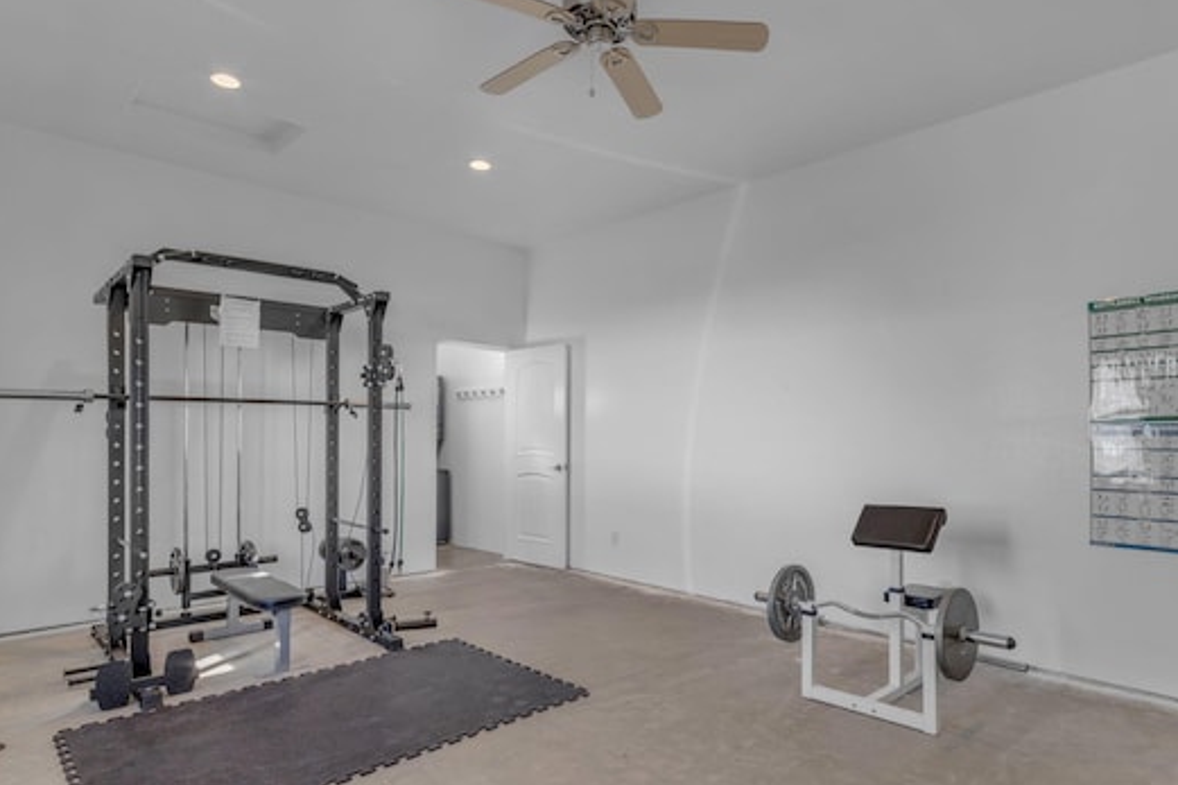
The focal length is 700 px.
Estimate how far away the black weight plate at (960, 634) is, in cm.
289.7
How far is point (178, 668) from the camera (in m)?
3.197
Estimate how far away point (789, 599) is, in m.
3.350
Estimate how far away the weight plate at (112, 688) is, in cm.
302.3
